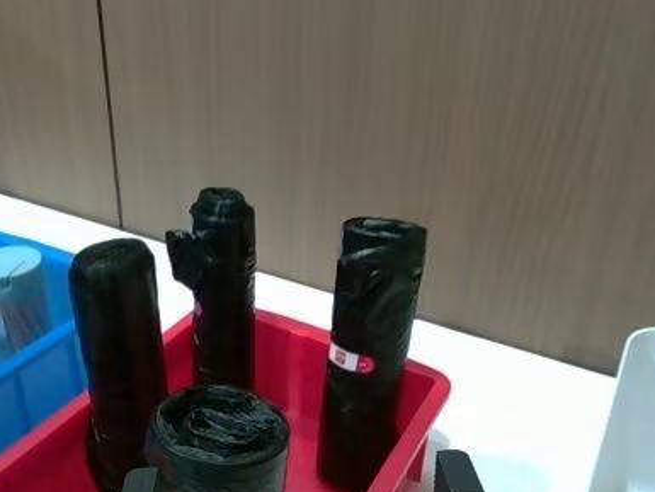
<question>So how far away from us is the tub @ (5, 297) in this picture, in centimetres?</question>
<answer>45.5</answer>
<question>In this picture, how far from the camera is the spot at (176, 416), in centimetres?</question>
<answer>22.7</answer>
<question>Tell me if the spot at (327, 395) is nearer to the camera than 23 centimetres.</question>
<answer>No</answer>
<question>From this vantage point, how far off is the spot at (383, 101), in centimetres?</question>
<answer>53.8</answer>
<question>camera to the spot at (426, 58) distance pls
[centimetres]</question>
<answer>51.0</answer>
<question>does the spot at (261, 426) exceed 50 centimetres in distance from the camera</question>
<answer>No</answer>
